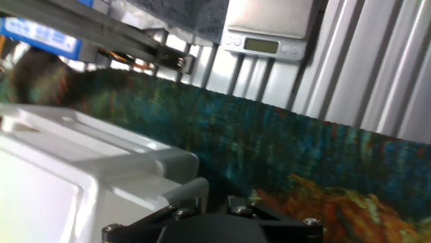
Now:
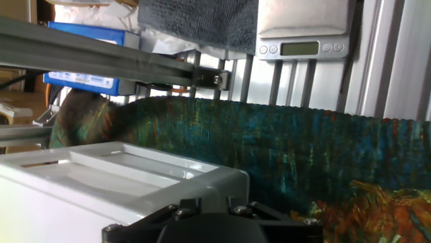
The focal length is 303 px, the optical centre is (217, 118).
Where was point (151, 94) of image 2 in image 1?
[112, 66]
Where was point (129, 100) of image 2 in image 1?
[88, 68]
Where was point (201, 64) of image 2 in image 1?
[167, 44]
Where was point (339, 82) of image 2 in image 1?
[293, 82]
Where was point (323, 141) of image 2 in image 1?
[270, 135]
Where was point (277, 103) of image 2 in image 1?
[234, 94]
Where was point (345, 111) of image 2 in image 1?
[293, 110]
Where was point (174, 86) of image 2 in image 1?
[136, 61]
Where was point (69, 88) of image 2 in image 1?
[26, 45]
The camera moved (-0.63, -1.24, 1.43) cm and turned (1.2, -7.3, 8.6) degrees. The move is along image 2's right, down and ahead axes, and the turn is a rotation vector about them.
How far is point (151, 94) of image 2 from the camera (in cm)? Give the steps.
Match in image 1: (112, 66)
Lens distortion: small
With the camera's turn undone = (112, 66) rotated by (-1.2, 7.3, -8.6) degrees = (148, 87)
Shift in y = 87 − 94 = -7 px, too small to triangulate
Estimated depth ≈ 47.1 cm
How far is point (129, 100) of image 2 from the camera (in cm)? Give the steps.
Match in image 1: (88, 68)
Lens distortion: small
With the camera's turn undone = (88, 68) rotated by (-1.2, 7.3, -8.6) degrees = (126, 93)
Shift in y = 93 − 100 = -7 px, too small to triangulate
Estimated depth ≈ 49.3 cm
